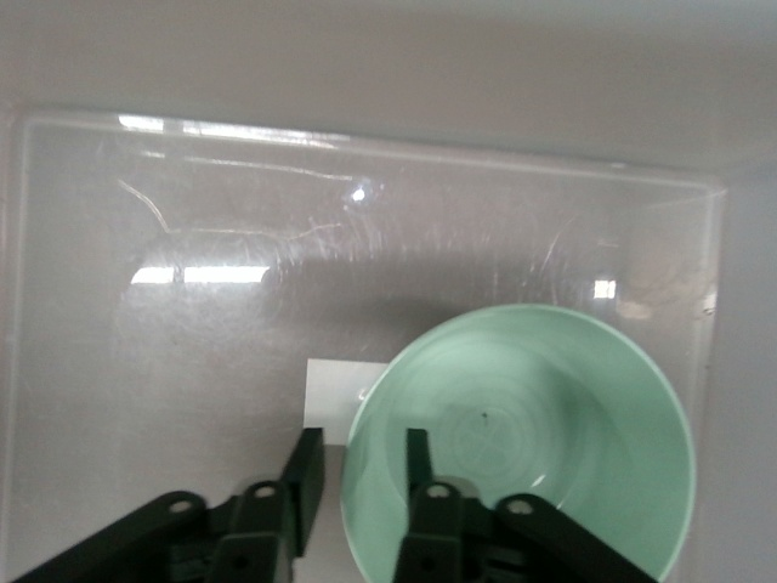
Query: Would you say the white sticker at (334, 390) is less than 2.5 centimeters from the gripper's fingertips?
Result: no
